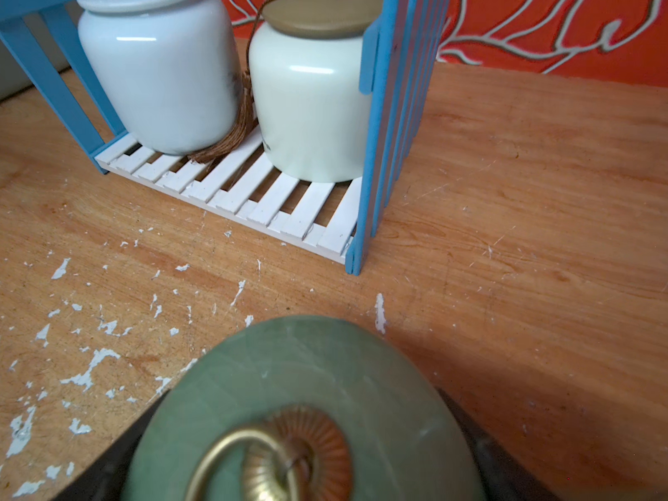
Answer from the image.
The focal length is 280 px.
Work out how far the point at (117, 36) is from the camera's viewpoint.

7.3 inches

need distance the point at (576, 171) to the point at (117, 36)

16.2 inches

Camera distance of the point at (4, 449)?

5.5 inches

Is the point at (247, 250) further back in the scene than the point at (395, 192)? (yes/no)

No

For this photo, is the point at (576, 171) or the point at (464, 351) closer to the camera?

The point at (464, 351)

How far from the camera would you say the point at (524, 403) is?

6.8 inches

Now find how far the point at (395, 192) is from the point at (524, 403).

6.8 inches

